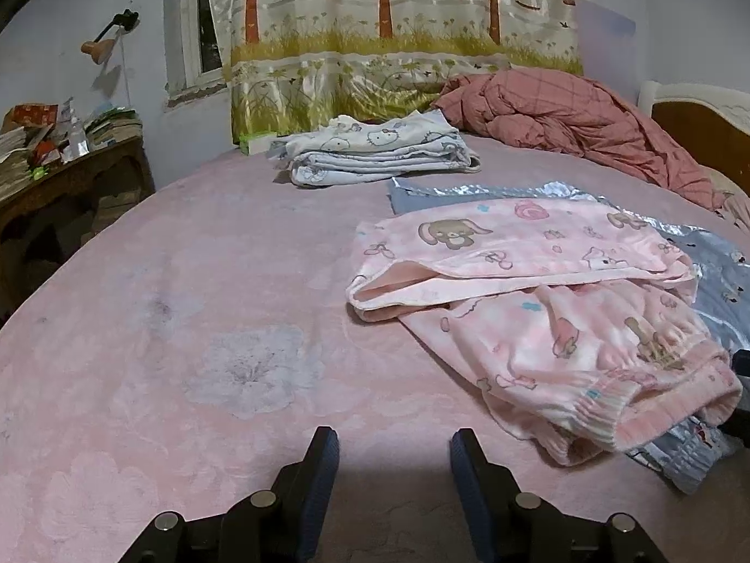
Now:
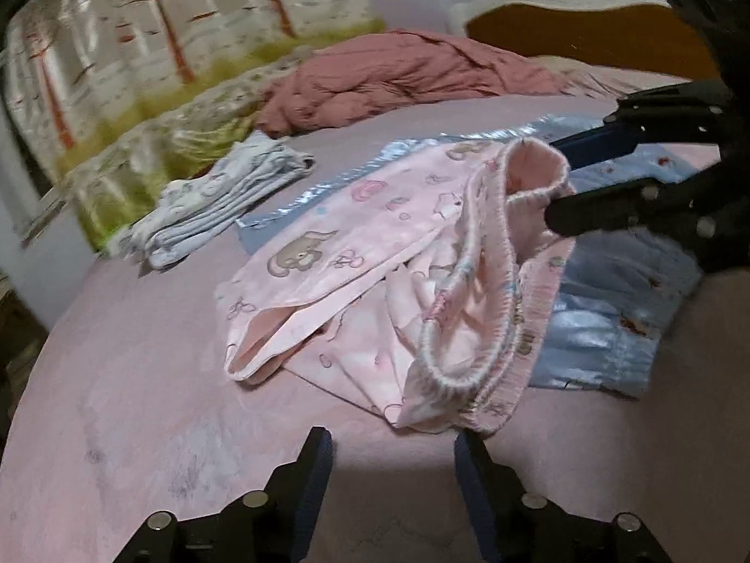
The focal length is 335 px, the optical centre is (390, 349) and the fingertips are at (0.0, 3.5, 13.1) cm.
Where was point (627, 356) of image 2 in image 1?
[693, 453]
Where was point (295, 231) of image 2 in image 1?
[453, 213]
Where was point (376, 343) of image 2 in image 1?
[499, 337]
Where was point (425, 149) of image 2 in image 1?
[590, 202]
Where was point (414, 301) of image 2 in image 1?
[546, 321]
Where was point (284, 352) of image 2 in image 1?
[409, 306]
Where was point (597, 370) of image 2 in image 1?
[666, 452]
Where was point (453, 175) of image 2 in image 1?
[606, 236]
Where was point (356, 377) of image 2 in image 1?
[474, 348]
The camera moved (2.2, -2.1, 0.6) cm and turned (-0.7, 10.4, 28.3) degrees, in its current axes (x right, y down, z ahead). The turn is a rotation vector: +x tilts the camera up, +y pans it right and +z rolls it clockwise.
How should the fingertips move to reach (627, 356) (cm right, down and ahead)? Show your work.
Match in image 1: (693, 453)
Lens distortion: too large to triangulate
Depth by eye ≈ 11.4 cm
Right of the camera ≈ 9.9 cm
Down from the camera ≈ 0.3 cm
Offset = (right, down, depth) − fingertips = (9.9, 0.3, 11.4) − (0.0, 3.5, 13.1) = (9.9, -3.2, -1.7) cm
Between the fingers? no
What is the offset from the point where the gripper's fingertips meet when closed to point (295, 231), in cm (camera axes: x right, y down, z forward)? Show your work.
Match in image 1: (453, 213)
Lens distortion: too large to triangulate
Depth by eye ≈ 24.3 cm
Right of the camera ≈ -7.4 cm
Down from the camera ≈ -9.3 cm
Offset = (right, down, depth) − fingertips = (-7.4, -9.3, 24.3) − (0.0, 3.5, 13.1) = (-7.4, -12.8, 11.2) cm
Between the fingers? no
